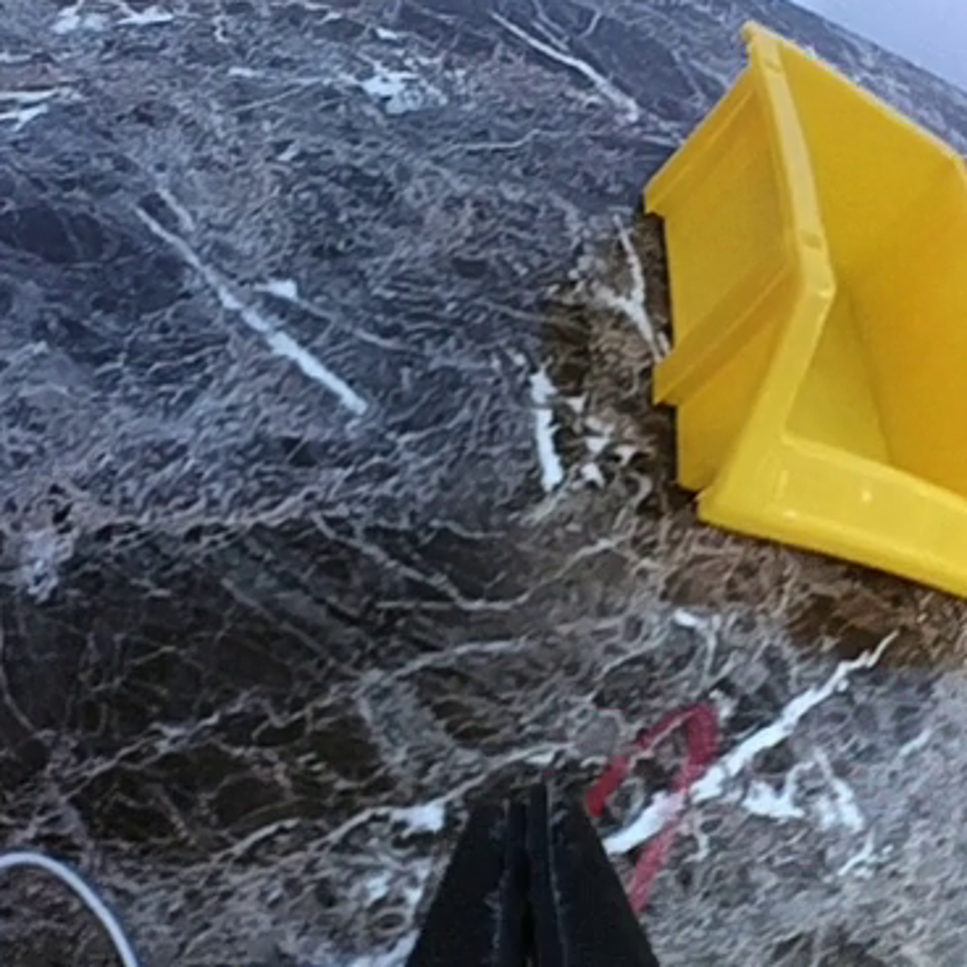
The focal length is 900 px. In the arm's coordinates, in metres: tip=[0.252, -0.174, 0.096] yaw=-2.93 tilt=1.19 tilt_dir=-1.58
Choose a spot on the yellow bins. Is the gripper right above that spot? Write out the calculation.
Yellow bins: at (886, 382)
Where the gripper would land: (316, 900)
Gap right in the image ≈ 0.202 m
Gap up in the image ≈ 0.191 m
Image right, in the arm's axes = (cos(yaw), sin(yaw)) = (cos(-2.93), sin(-2.93)) = (-0.978, -0.210)
Image up, in the arm's axes = (-sin(yaw), cos(yaw)) = (0.210, -0.978)
Move = gap right × image right + gap up × image up = 0.202 × (-0.978, -0.210) + 0.191 × (0.210, -0.978) = (-0.157, -0.229) m
Target = tip + move = (0.252, -0.174) + (-0.157, -0.229) = (0.095, -0.403) m
Distance to move = √((-0.157)² + (-0.229)²) = 0.278 m
Lined up (within 0.02 m)? 0.278 ≥ 0.02, so no
